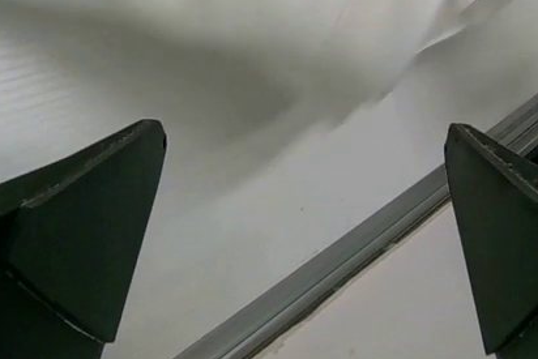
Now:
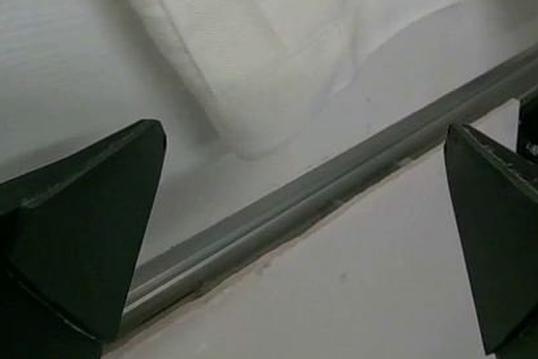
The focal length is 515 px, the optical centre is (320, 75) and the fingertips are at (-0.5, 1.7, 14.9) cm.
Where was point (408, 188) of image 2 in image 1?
[397, 267]
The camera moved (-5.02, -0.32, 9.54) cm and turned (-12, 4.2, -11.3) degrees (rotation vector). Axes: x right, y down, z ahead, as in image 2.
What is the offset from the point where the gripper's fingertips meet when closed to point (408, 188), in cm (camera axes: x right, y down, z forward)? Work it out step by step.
In image 1: (397, 267)
Lens distortion: small
Corrected for the turn = (397, 267) rotated by (12, -4.2, 11.3) degrees = (329, 158)
Disparity in x = 329 − 408 = -79 px
Pixels from centre = 329 − 320 = 9 px
Depth = (focal length × move right − pixels from centre × move ahead) ÷ disparity = (515 × (-5.02) − 9 × 9.54) ÷ (-79) = (-2585.3 − 85.86) ÷ (-79) = -2671.16 ÷ (-79) = 33.8 cm
Right of the camera = (x − centre x) × depth ÷ focal length = (408 − 320) × 33.8 ÷ 515 = 5.8 cm
Down from the camera = (y − centre y) × depth ÷ focal length = (188 − 75) × 33.8 ÷ 515 = 7.4 cm
Offset = (right, down, depth) − fingertips = (5.8, 7.4, 33.8) − (-0.5, 1.7, 14.9) = (6.3, 5.7, 18.9) cm
Between the fingers? no
